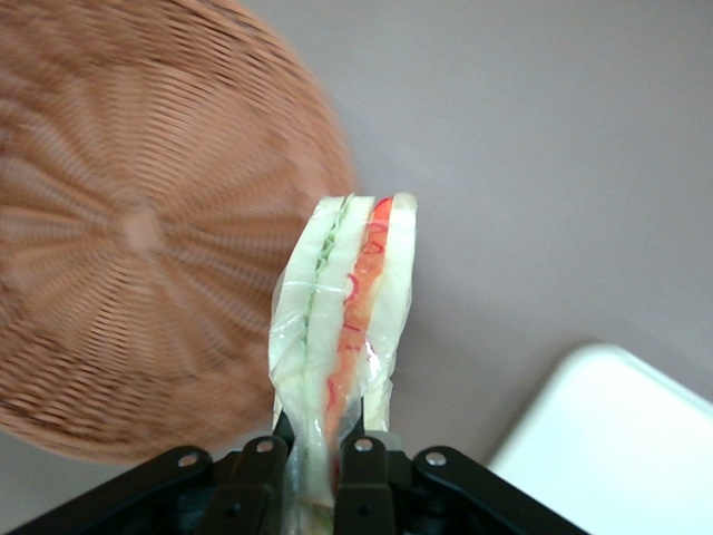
Give a pixel on the basket, and its distance along the optical axis in centimeters. Not visible? Then just say "None".
Answer: 144,224, 29.7 cm
distance from camera to the surface at 54,443?
Answer: 26.9 cm
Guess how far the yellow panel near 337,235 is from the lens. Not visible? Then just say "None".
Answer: None
how far between the surface at 111,381 and the tray near 625,447
Not visible? Then just say "None".
Answer: 36.9 cm
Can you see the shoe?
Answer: no
